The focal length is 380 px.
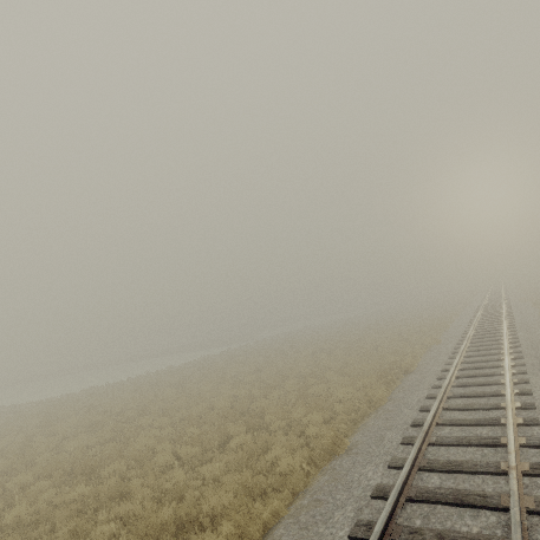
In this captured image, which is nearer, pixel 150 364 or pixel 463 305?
pixel 463 305

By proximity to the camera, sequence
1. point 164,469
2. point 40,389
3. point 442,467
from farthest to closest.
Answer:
point 40,389
point 164,469
point 442,467

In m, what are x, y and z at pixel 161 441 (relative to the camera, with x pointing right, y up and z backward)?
(-3.73, -5.88, -12.80)

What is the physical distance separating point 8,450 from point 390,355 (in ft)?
59.0

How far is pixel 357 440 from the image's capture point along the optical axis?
30.7 ft

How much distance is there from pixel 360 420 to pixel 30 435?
15297mm

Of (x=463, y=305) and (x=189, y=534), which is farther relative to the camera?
(x=463, y=305)

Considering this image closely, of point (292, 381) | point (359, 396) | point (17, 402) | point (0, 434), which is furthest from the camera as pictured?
point (17, 402)

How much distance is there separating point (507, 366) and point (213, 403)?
11.7m

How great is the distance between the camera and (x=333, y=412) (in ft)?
42.0

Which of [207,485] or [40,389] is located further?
[40,389]

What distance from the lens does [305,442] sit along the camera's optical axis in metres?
10.8

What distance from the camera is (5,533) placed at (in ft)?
26.3

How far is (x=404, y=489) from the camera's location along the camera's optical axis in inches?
243

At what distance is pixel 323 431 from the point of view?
416 inches

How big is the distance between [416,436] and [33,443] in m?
14.4

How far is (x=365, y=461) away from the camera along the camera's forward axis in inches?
315

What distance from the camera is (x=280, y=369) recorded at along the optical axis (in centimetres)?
2210

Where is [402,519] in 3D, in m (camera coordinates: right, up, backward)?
(1.88, -3.59, -5.54)

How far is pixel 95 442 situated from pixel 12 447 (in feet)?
14.9

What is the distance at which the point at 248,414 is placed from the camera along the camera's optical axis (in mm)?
14819
